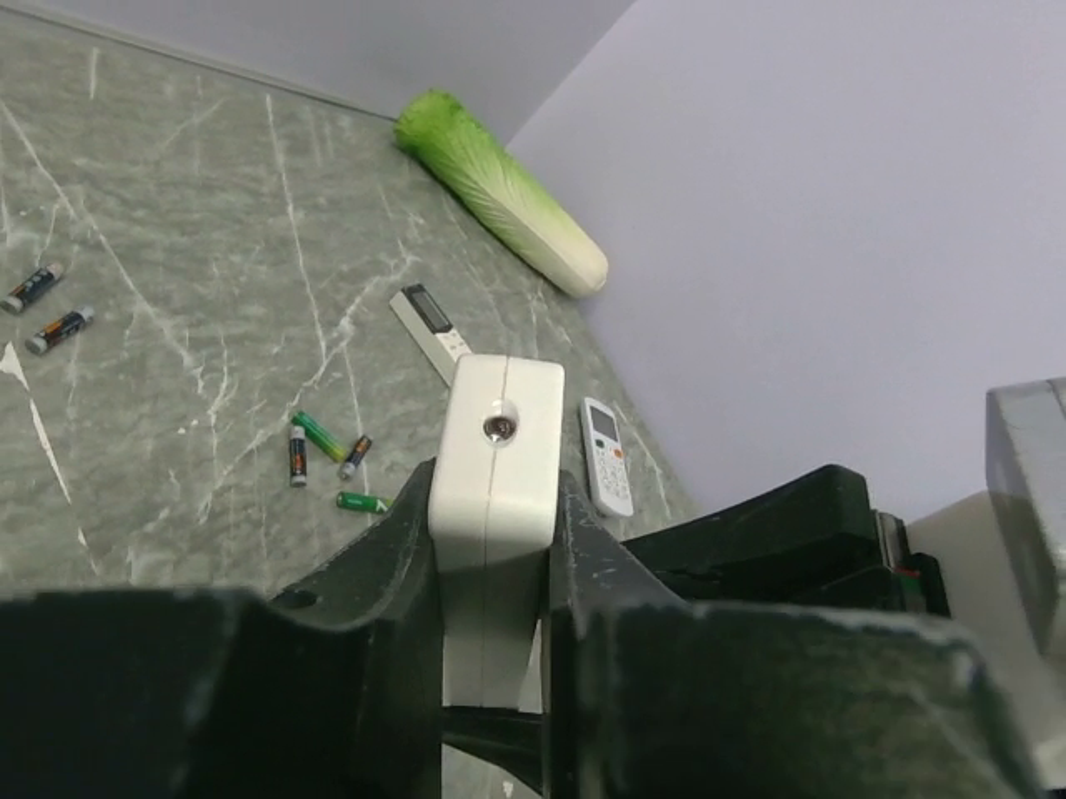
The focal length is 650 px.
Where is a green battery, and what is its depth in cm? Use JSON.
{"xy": [317, 433], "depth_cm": 45.4}
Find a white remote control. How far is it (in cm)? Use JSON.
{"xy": [605, 456], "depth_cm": 65.6}
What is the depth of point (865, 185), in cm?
67.0
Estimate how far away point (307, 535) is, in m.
0.417
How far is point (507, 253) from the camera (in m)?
0.788
